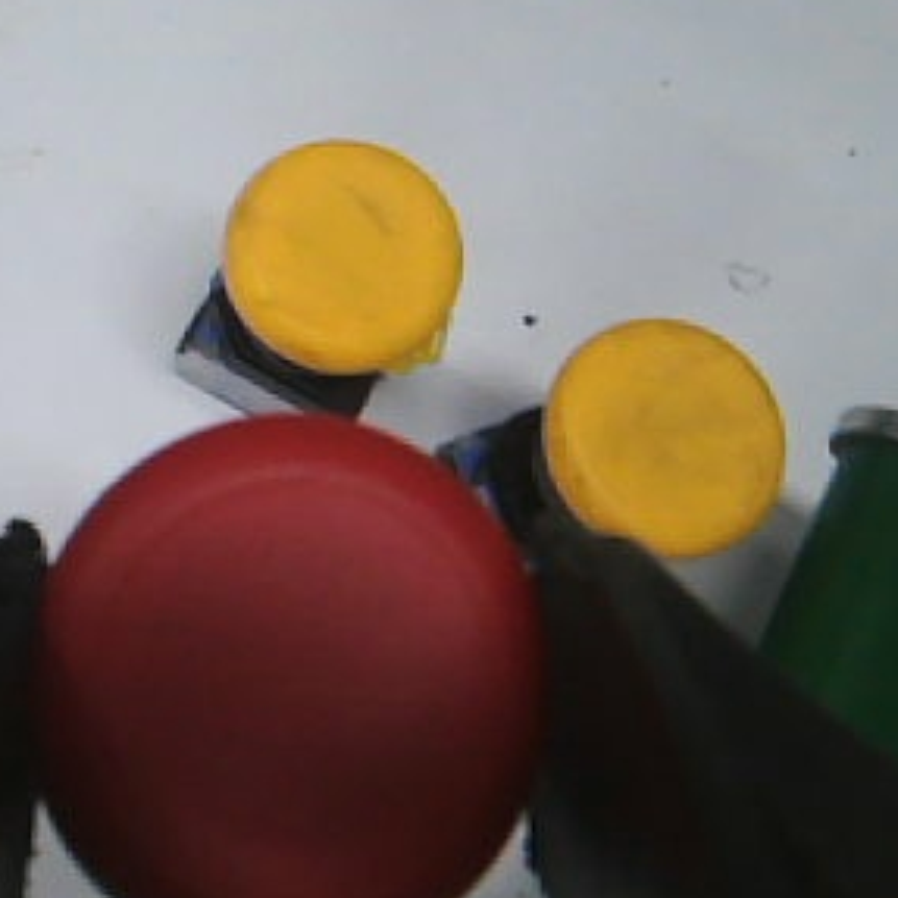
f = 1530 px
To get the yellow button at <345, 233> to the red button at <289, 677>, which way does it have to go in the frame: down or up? down
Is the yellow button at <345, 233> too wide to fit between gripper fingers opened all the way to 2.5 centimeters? yes
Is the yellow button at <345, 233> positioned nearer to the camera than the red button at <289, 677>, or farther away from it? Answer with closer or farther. farther
